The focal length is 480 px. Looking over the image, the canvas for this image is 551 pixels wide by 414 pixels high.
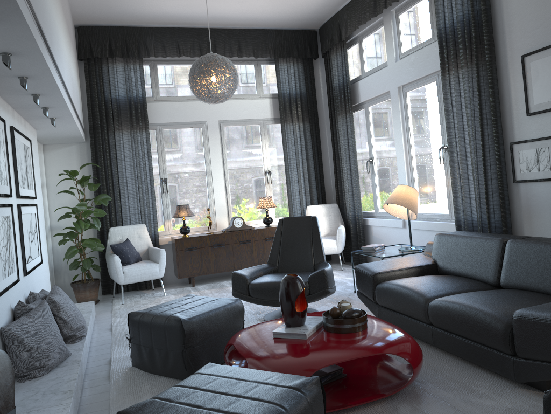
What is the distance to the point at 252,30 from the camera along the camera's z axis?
6462 millimetres

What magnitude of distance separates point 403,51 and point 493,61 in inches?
56.9

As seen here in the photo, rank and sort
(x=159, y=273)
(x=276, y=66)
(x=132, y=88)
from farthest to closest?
(x=276, y=66) > (x=132, y=88) > (x=159, y=273)

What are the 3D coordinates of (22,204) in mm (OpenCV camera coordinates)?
(-1869, 123, 3521)

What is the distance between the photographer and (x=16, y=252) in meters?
3.20

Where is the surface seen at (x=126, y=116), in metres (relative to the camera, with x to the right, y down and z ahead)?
(-1.85, -0.88, 5.92)

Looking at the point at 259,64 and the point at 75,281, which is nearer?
the point at 75,281

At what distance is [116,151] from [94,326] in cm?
237

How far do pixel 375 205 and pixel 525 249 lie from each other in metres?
3.07

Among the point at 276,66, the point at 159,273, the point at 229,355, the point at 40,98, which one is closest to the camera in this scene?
the point at 229,355

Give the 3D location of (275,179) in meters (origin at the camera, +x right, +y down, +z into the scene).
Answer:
(0.00, -0.12, 6.70)

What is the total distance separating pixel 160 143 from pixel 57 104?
255 centimetres

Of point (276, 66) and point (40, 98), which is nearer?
point (40, 98)

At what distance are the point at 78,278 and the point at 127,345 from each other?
99.2 inches

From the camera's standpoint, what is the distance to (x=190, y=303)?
10.6 feet

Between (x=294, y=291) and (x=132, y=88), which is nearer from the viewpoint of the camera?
(x=294, y=291)

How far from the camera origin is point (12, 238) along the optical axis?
3.11 meters

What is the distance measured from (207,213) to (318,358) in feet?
12.9

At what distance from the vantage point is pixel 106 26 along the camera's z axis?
19.2 ft

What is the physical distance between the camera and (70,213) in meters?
5.40

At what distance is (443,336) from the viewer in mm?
2816

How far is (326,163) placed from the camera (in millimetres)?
6931

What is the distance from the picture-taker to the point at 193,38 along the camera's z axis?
6.21 meters
